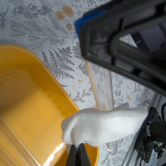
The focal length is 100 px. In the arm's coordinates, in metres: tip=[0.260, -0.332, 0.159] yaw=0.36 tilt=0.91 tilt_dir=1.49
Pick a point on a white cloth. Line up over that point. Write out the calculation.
White cloth: at (101, 125)
Going straight down, the gripper lands at: (43, 136)
Error right in the picture ≈ 0.013 m
Error up in the picture ≈ 0.018 m
Picture right, in the arm's axes = (cos(yaw), sin(yaw)) = (cos(0.36), sin(0.36)) = (0.936, 0.352)
Picture up, in the arm's axes = (-sin(yaw), cos(yaw)) = (-0.352, 0.936)
Move = error right × picture right + error up × picture up = 0.013 × (0.936, 0.352) + 0.018 × (-0.352, 0.936) = (0.006, 0.021) m
New position = tip + move = (0.260, -0.332) + (0.006, 0.021) = (0.266, -0.311) m
Length of the move = √(0.006² + 0.021²) = 0.022 m
Lined up to begin with (within 0.02 m)? 0.022 ≥ 0.02, so no
